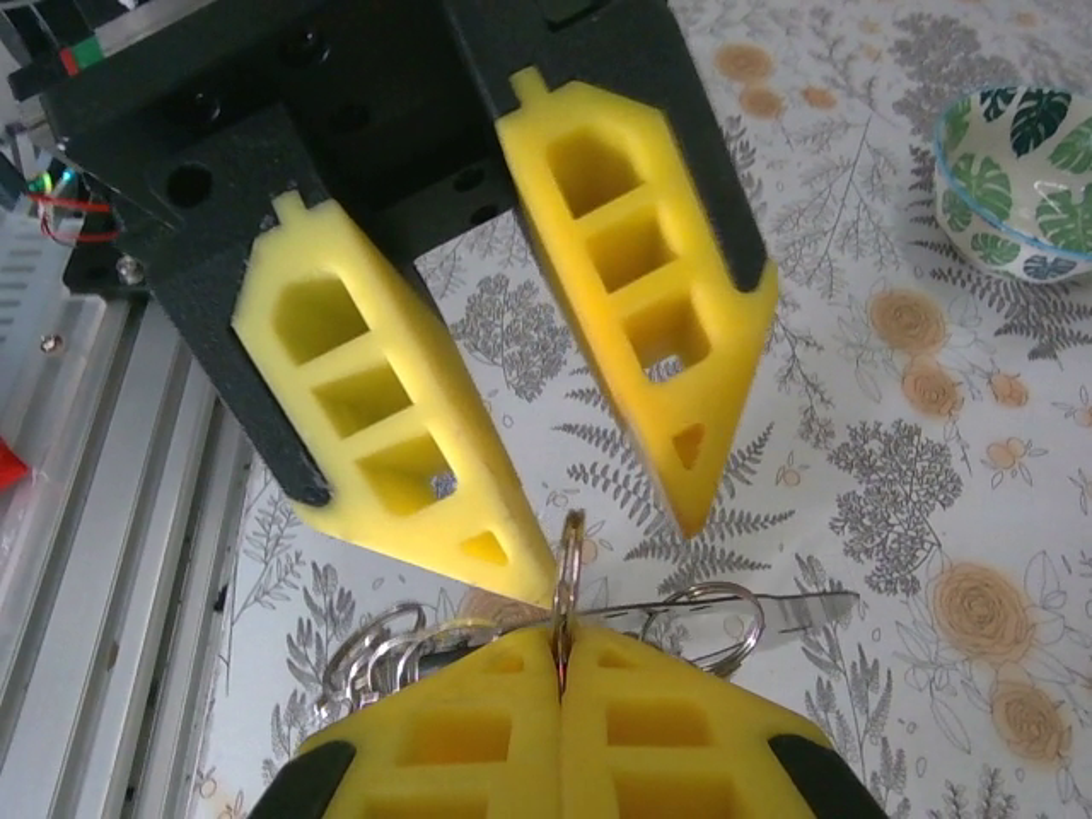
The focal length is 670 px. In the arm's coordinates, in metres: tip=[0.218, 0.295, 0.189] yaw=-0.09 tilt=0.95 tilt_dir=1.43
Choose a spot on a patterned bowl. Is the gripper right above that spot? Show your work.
Patterned bowl: pixel (1014, 145)
Spot straight below the gripper: (527, 735)
Offset right in the picture ≈ 0.270 m
Offset up in the picture ≈ 0.289 m
Picture right, in the arm's axes = (cos(yaw), sin(yaw)) = (cos(-0.09), sin(-0.09)) = (0.996, -0.090)
Picture up, in the arm's axes = (-sin(yaw), cos(yaw)) = (0.090, 0.996)
Move = offset right · picture right + offset up · picture up = 0.270 · (0.996, -0.090) + 0.289 · (0.090, 0.996) = (0.295, 0.264) m
New position = tip + move = (0.218, 0.295) + (0.295, 0.264) = (0.513, 0.559) m
Distance to move = √(0.295² + 0.264²) = 0.396 m
Lined up (within 0.02 m)? 0.396 ≥ 0.02, so no
